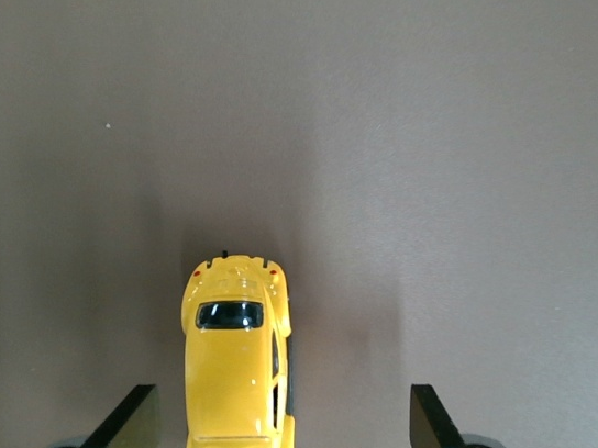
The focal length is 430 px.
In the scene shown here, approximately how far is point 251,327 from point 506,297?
4.69 inches

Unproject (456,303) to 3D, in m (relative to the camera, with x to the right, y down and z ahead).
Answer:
(0.073, 0.037, 0.195)

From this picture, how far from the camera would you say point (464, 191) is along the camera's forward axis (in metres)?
0.192

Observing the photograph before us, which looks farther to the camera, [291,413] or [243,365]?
[291,413]

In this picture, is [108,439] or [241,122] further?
[241,122]

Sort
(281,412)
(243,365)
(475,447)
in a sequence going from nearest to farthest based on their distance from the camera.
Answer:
(475,447)
(243,365)
(281,412)

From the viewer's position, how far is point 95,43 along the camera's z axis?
0.624 feet

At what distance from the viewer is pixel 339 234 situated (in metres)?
0.194

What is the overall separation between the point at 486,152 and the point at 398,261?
6.4 cm

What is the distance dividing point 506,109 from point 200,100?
138 mm

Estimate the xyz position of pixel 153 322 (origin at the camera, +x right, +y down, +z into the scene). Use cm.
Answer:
(-6.7, 4.5, 19.6)

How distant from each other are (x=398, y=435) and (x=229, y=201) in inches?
5.35

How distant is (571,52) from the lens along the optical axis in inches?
7.42

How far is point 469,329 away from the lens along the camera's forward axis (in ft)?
0.640

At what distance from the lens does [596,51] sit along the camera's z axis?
0.188 metres

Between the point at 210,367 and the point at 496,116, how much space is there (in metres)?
0.163

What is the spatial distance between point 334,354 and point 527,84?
0.152 metres

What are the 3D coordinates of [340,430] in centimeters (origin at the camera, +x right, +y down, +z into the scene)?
(2.0, 9.8, 19.9)

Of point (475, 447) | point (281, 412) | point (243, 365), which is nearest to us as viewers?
point (475, 447)

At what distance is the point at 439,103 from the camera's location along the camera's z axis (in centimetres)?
19.0

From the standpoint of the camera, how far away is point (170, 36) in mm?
190

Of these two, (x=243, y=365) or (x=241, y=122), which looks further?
(x=241, y=122)

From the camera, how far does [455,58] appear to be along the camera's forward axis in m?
0.189
